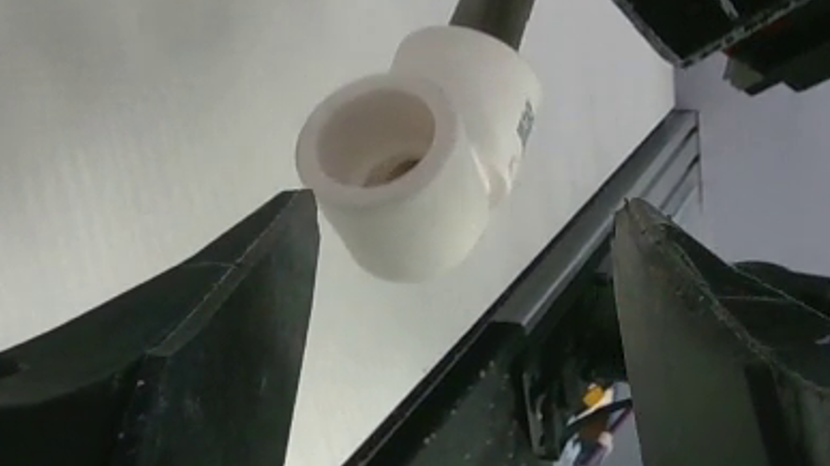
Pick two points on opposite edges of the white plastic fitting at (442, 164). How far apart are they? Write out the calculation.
Physical size ≈ 3.8 cm
Edge pixels: (376, 76), (485, 220)
Apparent size = √((485 - 376)² + (220 - 76)²) = 181 px
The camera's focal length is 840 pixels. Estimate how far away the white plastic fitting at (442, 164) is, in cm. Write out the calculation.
Depth = focal length · physical size / apparent size = 840 · 3.8 / 181 = 17.6 cm
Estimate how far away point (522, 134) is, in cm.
19.2
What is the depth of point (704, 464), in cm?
9.1
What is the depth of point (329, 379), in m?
0.320
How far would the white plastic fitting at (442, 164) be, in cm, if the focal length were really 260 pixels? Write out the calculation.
Depth = focal length · physical size / apparent size = 260 · 3.8 / 181 = 5.5 cm
